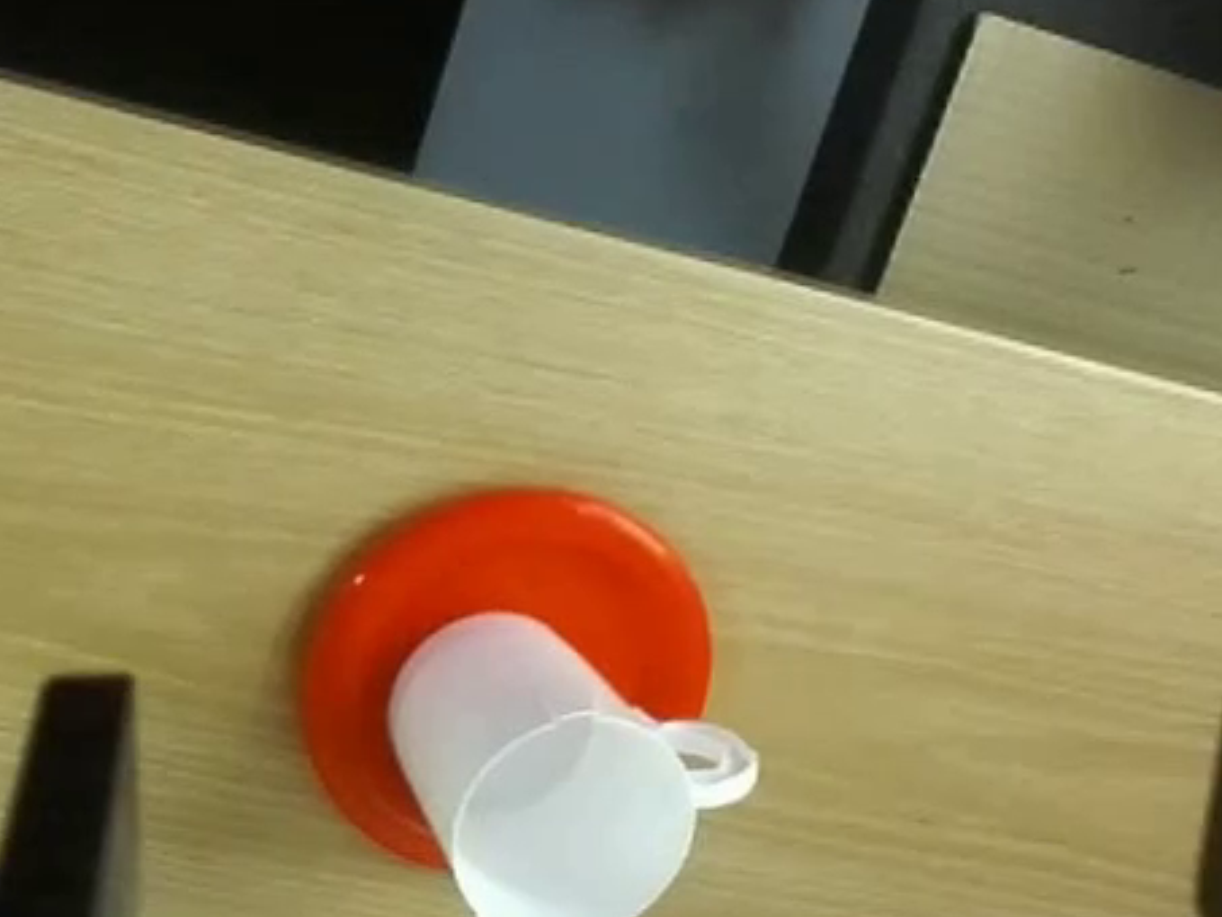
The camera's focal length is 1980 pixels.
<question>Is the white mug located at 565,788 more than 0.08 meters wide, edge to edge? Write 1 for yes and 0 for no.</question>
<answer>1</answer>
